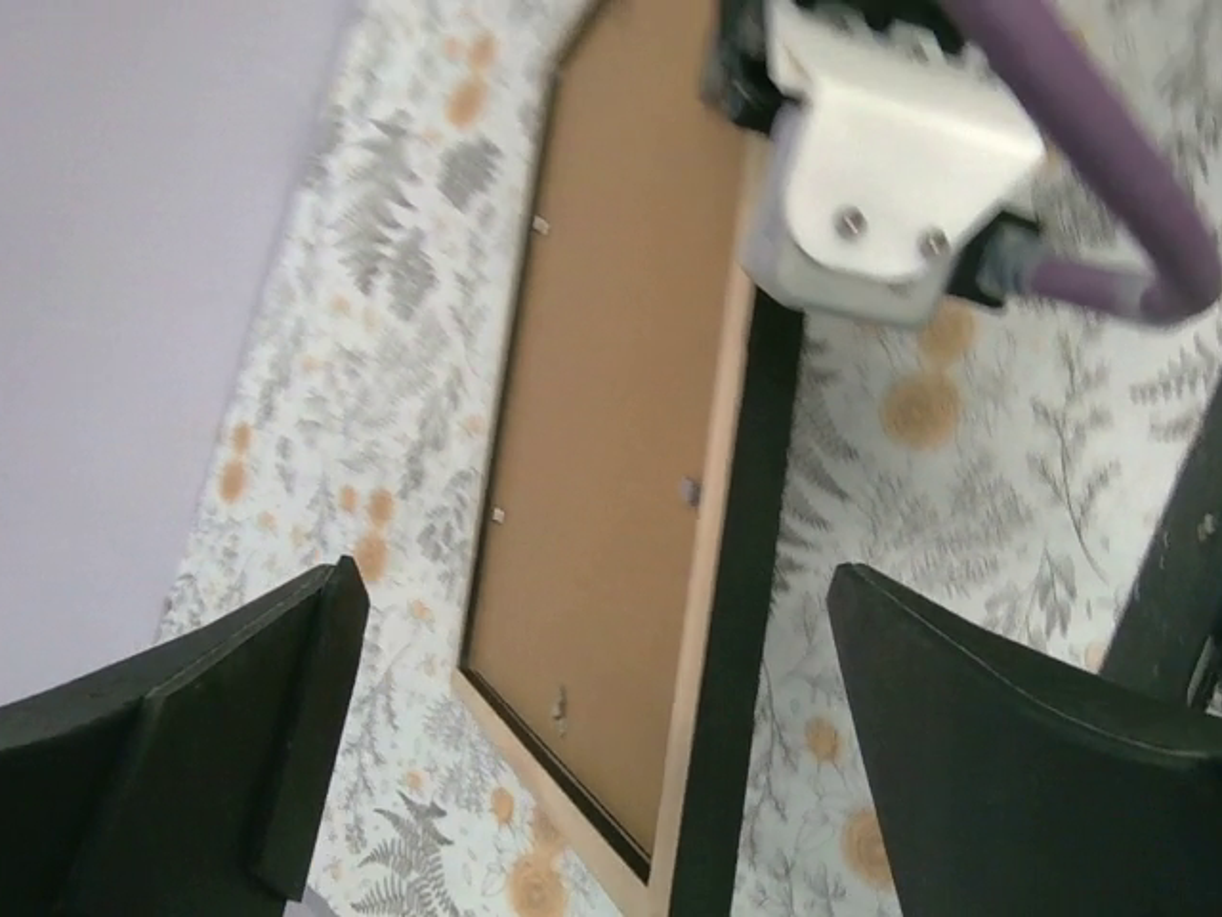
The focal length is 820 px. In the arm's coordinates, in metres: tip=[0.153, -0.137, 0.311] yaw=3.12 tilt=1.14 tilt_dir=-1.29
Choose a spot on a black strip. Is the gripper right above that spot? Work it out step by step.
Black strip: pixel (1198, 572)
Going straight down, the gripper lands at: (941, 600)
Offset right in the picture ≈ 0.104 m
Offset up in the picture ≈ 0.010 m
Picture right, in the arm's axes = (cos(yaw), sin(yaw)) = (cos(3.12), sin(3.12)) = (-1.000, 0.022)
Picture up, in the arm's axes = (-sin(yaw), cos(yaw)) = (-0.022, -1.000)
Move = offset right × picture right + offset up × picture up = 0.104 × (-1.000, 0.022) + 0.010 × (-0.022, -1.000) = (-0.104, -0.008) m
New position = tip + move = (0.153, -0.137) + (-0.104, -0.008) = (0.049, -0.145) m
Length of the move = √((-0.104)² + (-0.008)²) = 0.104 m
Lined up (within 0.02 m)? 0.104 ≥ 0.02, so no
